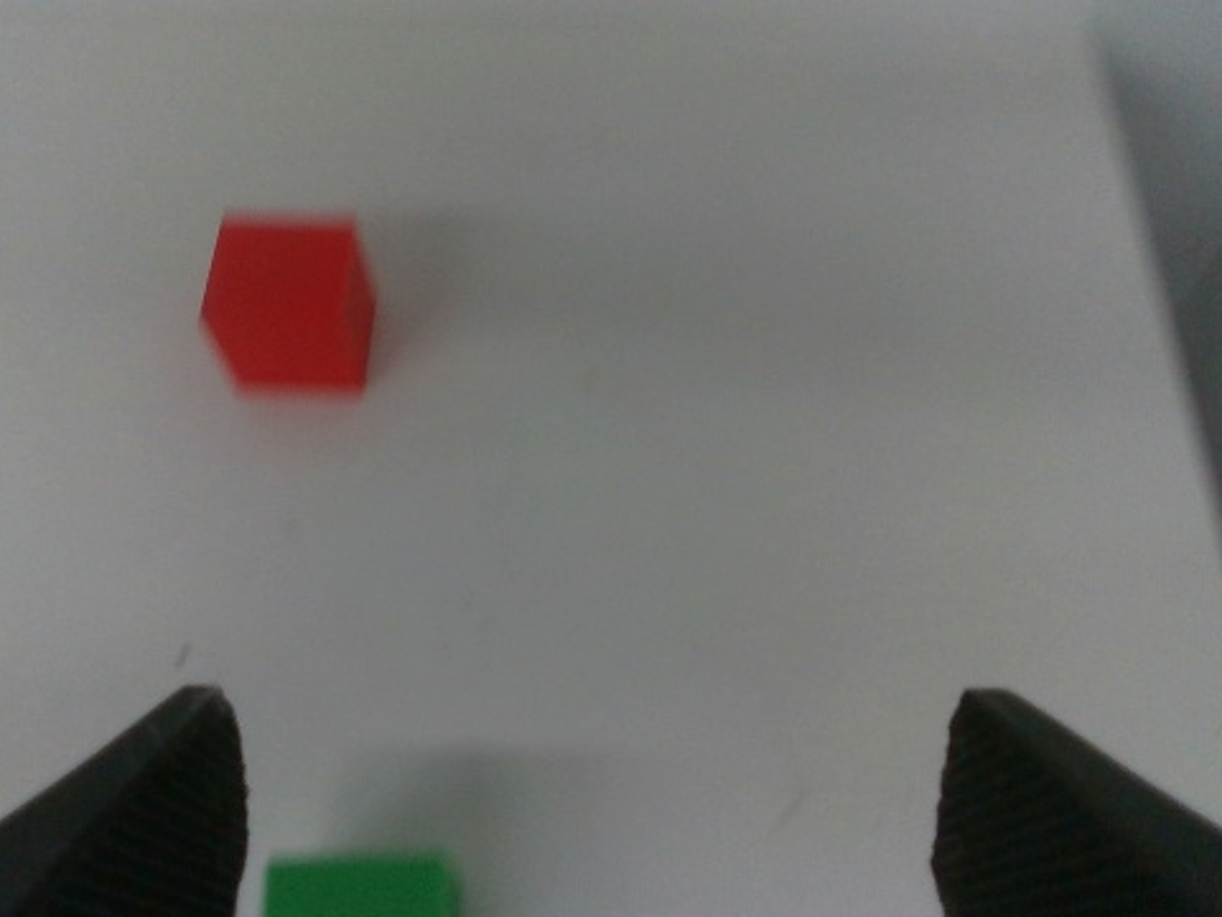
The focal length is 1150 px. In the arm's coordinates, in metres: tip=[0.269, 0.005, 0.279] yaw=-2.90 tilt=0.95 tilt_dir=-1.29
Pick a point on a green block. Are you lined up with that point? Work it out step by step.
Green block: pixel (385, 882)
Going straight down, the gripper lands: below the picture
Offset right in the picture ≈ -0.059 m
Offset up in the picture ≈ 0.043 m
Picture right, in the arm's axes = (cos(yaw), sin(yaw)) = (cos(-2.90), sin(-2.90)) = (-0.971, -0.239)
Picture up, in the arm's axes = (-sin(yaw), cos(yaw)) = (0.239, -0.971)
Move = offset right × picture right + offset up × picture up = -0.059 × (-0.971, -0.239) + 0.043 × (0.239, -0.971) = (0.068, -0.028) m
Target = tip + move = (0.269, 0.005) + (0.068, -0.028) = (0.337, -0.023) m
Distance to move = √(0.068² + (-0.028)²) = 0.074 m
Lined up (within 0.02 m)? 0.074 ≥ 0.02, so no
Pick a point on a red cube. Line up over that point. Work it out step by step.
Red cube: pixel (288, 306)
Going straight down, the gripper lands: below the picture
Offset right in the picture ≈ -0.108 m
Offset up in the picture ≈ 0.241 m
Picture right, in the arm's axes = (cos(yaw), sin(yaw)) = (cos(-2.90), sin(-2.90)) = (-0.971, -0.239)
Picture up, in the arm's axes = (-sin(yaw), cos(yaw)) = (0.239, -0.971)
Move = offset right × picture right + offset up × picture up = -0.108 × (-0.971, -0.239) + 0.241 × (0.239, -0.971) = (0.162, -0.208) m
Target = tip + move = (0.269, 0.005) + (0.162, -0.208) = (0.431, -0.203) m
Distance to move = √(0.162² + (-0.208)²) = 0.264 m
Lined up already (within 0.02 m)? 0.264 ≥ 0.02, so no
